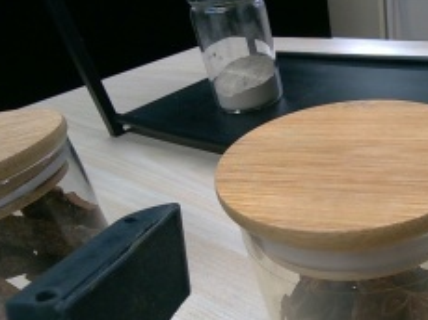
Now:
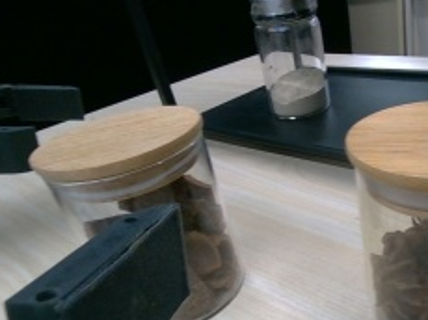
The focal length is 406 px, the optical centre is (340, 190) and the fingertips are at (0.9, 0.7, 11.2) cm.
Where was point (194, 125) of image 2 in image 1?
[45, 136]
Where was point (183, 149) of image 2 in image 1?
[31, 166]
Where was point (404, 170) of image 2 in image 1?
[271, 215]
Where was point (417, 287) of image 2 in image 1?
out of view
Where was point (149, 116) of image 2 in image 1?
[1, 123]
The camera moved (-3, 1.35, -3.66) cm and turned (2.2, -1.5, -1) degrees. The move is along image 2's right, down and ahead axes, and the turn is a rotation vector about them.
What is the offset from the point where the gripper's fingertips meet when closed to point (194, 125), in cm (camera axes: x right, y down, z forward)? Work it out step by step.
Same point in image 1: (45, 136)
Lens distortion: small
With the camera's turn undone = (45, 136) rotated by (-2.2, 1.5, 1) degrees = (63, 148)
Disparity in x = 63 - 194 = -131 px
Pixels from centre = 63 - 340 = -277 px
Depth = (focal length * move right - pixels from centre * move ahead) / disparity = (406 * (-3) - (-277) * (-3.66)) / (-131) = (-1218 - 1013.82) / (-131) = -2231.82 / (-131) = 17.0 cm
Right of the camera = (x - centre x) * depth / focal length = (194 - 340) * 17.0 / 406 = -6.1 cm
Down from the camera = (y - centre y) * depth / focal length = (125 - 190) * 17.0 / 406 = -2.7 cm
Offset = (right, down, depth) - fingertips = (-6.1, -2.7, 17.0) - (0.9, 0.7, 11.2) = (-7.0, -3.4, 5.8) cm
Is that point where the fingertips would close? no
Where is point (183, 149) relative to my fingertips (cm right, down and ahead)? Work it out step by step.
Same point in image 1: (31, 166)
Lens distortion: small
With the camera's turn undone = (31, 166) rotated by (-2.2, 1.5, 1) degrees = (48, 177)
Disparity in x = 48 - 183 = -135 px
Pixels from centre = 48 - 340 = -292 px
Depth = (focal length * move right - pixels from centre * move ahead) / disparity = (406 * (-3) - (-292) * (-3.66)) / (-135) = (-1218 - 1068.72) / (-135) = -2286.72 / (-135) = 16.9 cm
Right of the camera = (x - centre x) * depth / focal length = (183 - 340) * 16.9 / 406 = -6.5 cm
Down from the camera = (y - centre y) * depth / focal length = (149 - 190) * 16.9 / 406 = -1.7 cm
Offset = (right, down, depth) - fingertips = (-6.5, -1.7, 16.9) - (0.9, 0.7, 11.2) = (-7.4, -2.4, 5.7) cm
Is that point where the fingertips would close? no
